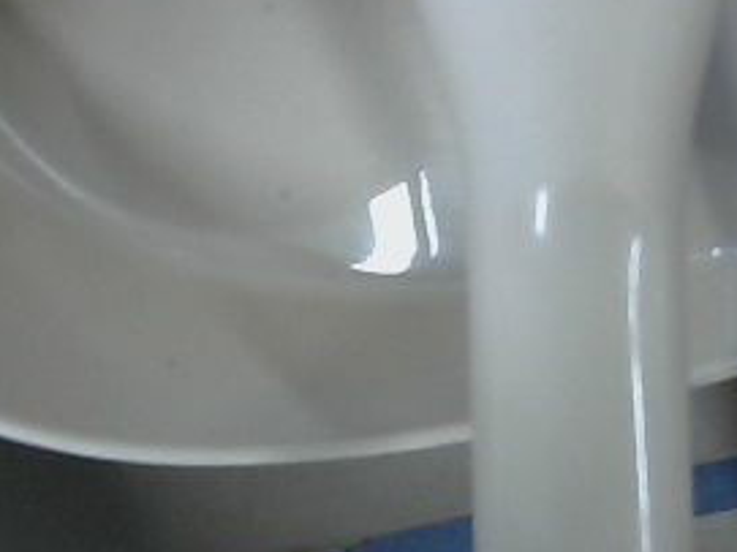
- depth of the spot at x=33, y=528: 26.8 centimetres.
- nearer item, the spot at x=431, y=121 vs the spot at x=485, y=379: The spot at x=485, y=379.
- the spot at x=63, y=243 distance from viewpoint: 23.0 centimetres.
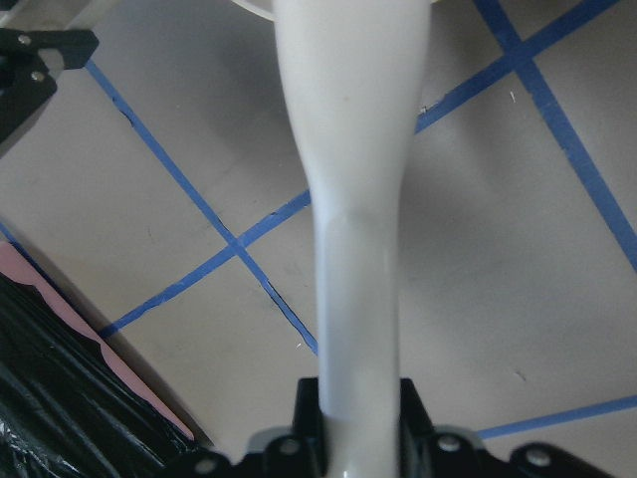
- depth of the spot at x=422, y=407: 13.6 centimetres.
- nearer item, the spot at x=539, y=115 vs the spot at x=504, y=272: The spot at x=539, y=115.
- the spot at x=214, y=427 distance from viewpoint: 50.3 centimetres.
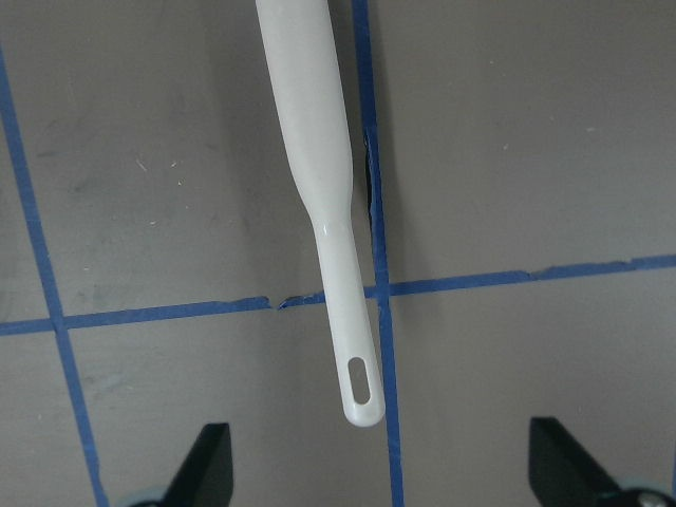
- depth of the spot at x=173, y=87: 32.2 centimetres.
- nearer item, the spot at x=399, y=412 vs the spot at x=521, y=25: The spot at x=521, y=25.
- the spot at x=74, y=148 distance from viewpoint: 32.8 centimetres.
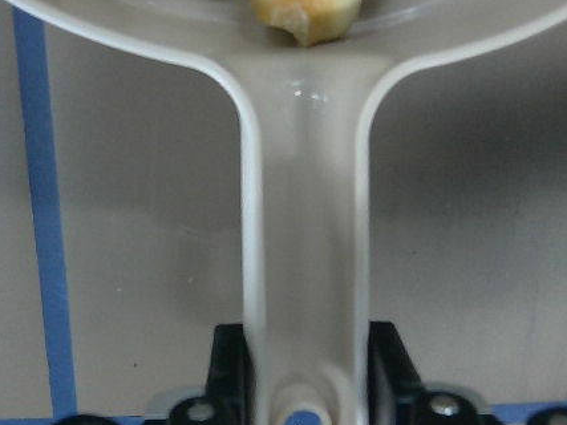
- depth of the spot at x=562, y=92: 22.8 centimetres.
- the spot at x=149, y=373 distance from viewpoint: 24.5 centimetres.
